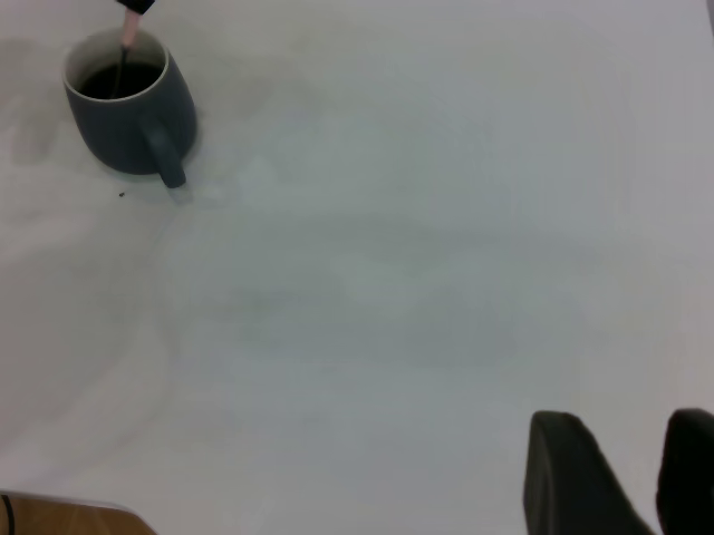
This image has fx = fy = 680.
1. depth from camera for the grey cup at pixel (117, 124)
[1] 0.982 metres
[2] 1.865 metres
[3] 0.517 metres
3
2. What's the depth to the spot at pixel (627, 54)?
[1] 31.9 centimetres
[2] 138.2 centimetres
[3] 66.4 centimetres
3
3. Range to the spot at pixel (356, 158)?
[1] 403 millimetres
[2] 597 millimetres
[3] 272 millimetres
2
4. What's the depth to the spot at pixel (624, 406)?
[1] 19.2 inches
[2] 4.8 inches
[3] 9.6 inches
1
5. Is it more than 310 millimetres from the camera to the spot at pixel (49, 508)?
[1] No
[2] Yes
2
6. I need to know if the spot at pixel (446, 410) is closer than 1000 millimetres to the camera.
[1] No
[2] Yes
2
